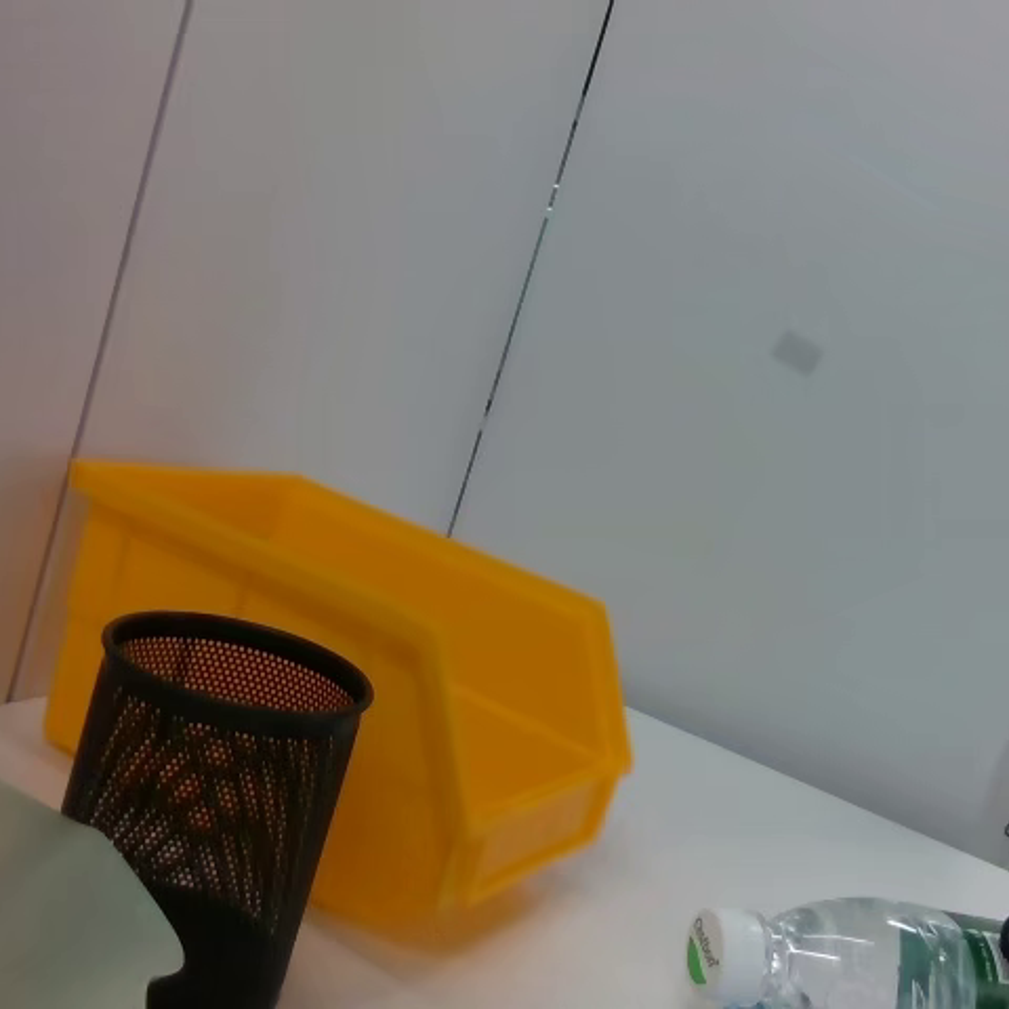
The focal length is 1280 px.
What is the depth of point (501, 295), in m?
0.875
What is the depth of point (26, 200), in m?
0.477
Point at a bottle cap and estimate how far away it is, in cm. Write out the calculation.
Position in the image: (728, 940)
Opposite edges: (688, 957), (770, 957)
Size in pixels = 770 - 688 = 82 px
Real size ≈ 3.0 cm
Distance from the camera = focal length * real size / size in pixels = 1280 * 3.0 / 82 = 46.8 cm
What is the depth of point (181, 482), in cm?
55.6
